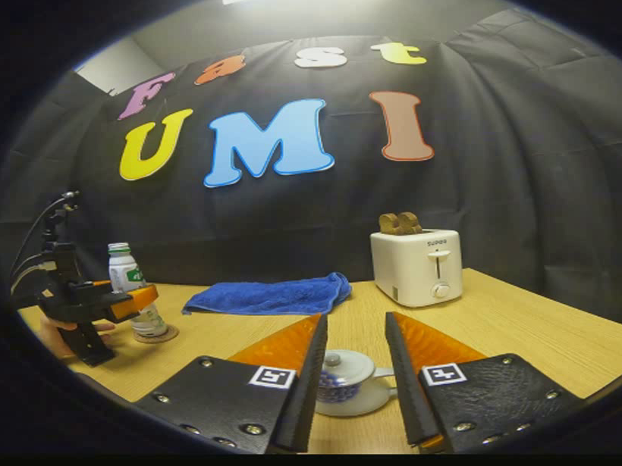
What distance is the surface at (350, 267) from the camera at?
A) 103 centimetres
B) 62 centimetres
B)
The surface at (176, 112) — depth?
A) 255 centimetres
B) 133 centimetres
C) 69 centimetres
C)
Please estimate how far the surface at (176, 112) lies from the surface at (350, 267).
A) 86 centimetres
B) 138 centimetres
A)
